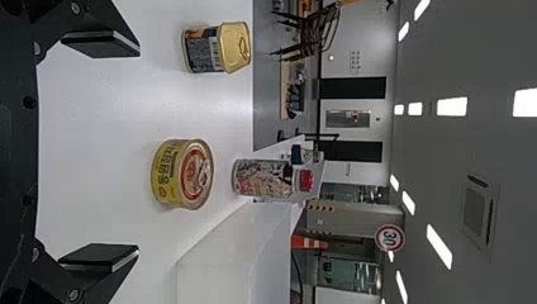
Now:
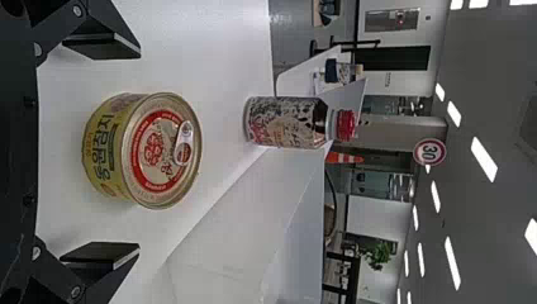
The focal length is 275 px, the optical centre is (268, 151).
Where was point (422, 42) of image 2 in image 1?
[375, 138]
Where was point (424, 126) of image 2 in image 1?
[384, 213]
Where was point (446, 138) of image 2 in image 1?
[404, 226]
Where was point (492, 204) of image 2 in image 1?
[453, 293]
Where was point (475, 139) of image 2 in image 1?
[429, 227]
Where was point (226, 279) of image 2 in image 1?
[222, 271]
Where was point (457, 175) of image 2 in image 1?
[419, 263]
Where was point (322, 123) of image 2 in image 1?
[289, 178]
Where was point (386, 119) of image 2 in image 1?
[349, 206]
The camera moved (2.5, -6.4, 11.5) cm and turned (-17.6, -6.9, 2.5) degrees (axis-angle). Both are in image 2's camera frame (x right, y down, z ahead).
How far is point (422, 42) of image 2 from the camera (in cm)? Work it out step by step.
Match in image 1: (375, 138)
Lens distortion: small
Corrected for the turn = (375, 138) rotated by (17.6, 6.9, -2.5) degrees = (422, 39)
Shift in y = 39 − 42 = -3 px, too small to triangulate
Depth by eye ≈ 868.6 cm
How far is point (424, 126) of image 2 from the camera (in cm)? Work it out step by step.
Match in image 1: (384, 213)
Lens distortion: small
Corrected for the turn = (384, 213) rotated by (17.6, 6.9, -2.5) degrees = (424, 122)
Shift in y = 122 − 126 = -4 px, too small to triangulate
Depth by eye ≈ 746.8 cm
